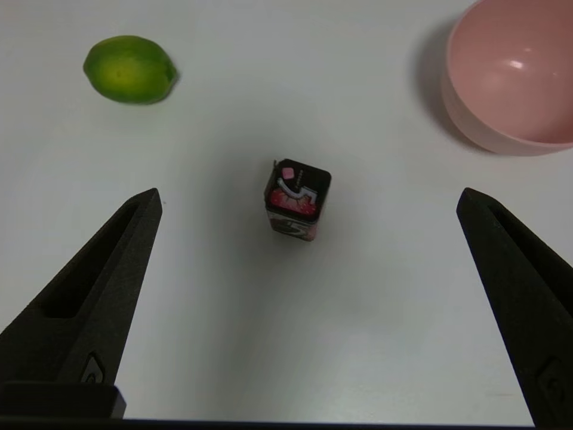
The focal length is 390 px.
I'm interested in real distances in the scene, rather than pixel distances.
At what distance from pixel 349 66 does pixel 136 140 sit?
0.771 feet

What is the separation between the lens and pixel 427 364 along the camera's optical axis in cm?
32.7

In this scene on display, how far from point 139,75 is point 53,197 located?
151 millimetres

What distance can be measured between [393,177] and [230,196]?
0.16m

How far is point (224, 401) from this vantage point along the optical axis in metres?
0.32

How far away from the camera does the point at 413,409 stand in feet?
1.04

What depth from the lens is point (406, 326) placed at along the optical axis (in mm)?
336

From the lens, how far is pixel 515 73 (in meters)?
0.39

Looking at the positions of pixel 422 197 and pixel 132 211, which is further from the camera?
pixel 422 197

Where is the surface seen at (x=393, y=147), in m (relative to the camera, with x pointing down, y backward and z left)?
(-0.066, -0.383, -0.104)

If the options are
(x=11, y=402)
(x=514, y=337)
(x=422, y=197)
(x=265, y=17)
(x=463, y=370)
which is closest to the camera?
(x=11, y=402)

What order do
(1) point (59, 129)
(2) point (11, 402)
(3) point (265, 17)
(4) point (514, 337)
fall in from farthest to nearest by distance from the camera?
1. (3) point (265, 17)
2. (1) point (59, 129)
3. (4) point (514, 337)
4. (2) point (11, 402)

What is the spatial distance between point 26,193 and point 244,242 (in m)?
0.23

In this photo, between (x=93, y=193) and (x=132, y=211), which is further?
(x=93, y=193)

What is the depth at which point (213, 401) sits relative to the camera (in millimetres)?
323

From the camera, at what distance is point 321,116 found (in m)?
0.40

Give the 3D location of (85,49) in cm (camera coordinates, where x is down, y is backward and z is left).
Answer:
(-18.6, -42.8, 22.7)

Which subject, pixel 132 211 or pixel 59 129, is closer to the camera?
pixel 132 211

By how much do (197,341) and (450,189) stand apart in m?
0.27

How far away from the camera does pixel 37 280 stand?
357 mm

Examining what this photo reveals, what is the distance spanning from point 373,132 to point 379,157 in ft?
0.09

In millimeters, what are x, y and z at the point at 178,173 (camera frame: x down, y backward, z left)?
(-41, -382, 107)

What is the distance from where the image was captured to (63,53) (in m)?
0.43
